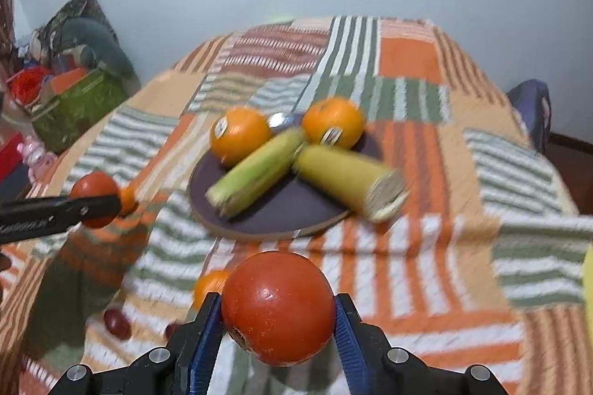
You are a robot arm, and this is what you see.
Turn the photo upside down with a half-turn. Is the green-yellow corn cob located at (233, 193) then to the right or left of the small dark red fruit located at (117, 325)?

left

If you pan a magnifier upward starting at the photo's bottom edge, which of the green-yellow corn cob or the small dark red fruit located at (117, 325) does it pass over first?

the small dark red fruit

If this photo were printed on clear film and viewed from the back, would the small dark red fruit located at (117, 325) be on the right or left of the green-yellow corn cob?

right

